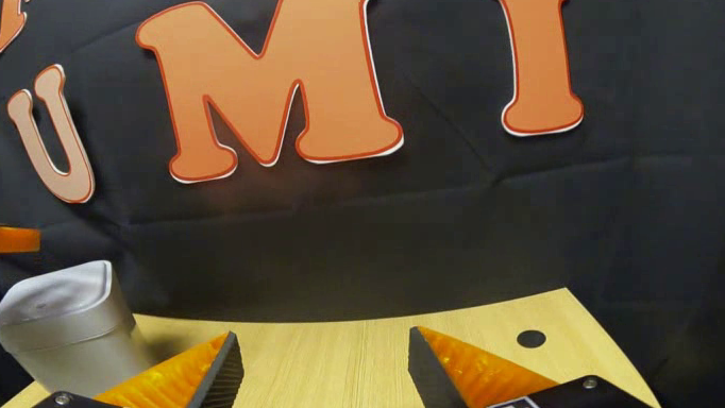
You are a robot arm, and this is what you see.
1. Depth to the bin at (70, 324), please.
~34.7 cm.
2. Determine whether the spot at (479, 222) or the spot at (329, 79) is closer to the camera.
The spot at (329, 79).
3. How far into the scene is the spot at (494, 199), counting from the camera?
~62.7 cm.
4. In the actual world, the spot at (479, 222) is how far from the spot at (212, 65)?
~60.1 cm.
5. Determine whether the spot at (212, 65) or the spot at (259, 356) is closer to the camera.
The spot at (212, 65).
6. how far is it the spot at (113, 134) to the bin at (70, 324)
~45.0 cm.
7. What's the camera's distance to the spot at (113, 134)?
~56.1 cm.
